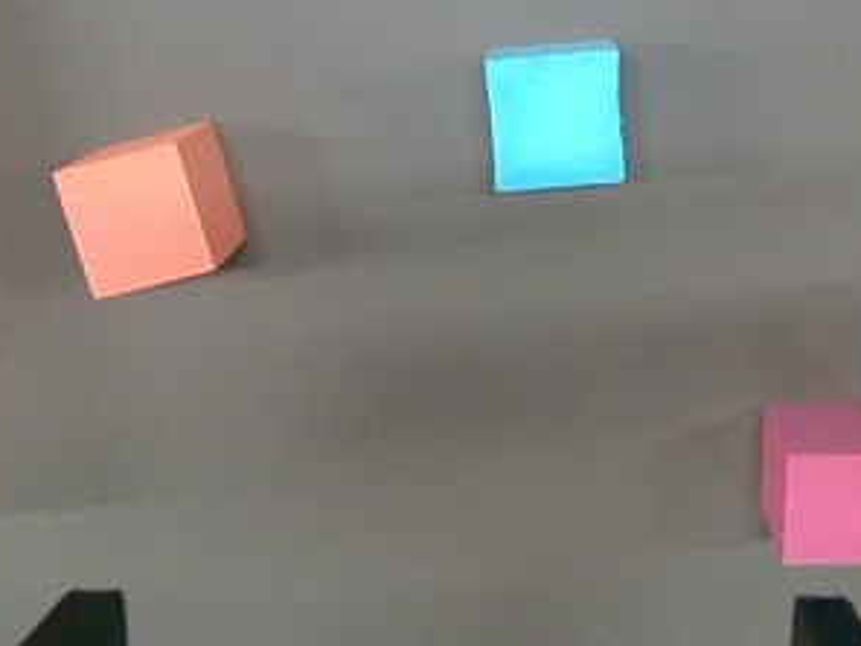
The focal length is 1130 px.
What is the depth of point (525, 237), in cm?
57.5
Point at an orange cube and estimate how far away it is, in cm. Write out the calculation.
Position in the image: (155, 219)
Edge pixels: (73, 234), (232, 188)
Size in the image = √((232 - 73)² + (234 - 188)²) = 166 px
Real size ≈ 7.7 cm
Distance = focal length × real size / size in the image = 1130 × 7.7 / 166 = 52.4 cm
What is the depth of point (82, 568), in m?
0.614
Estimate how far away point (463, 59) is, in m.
0.555
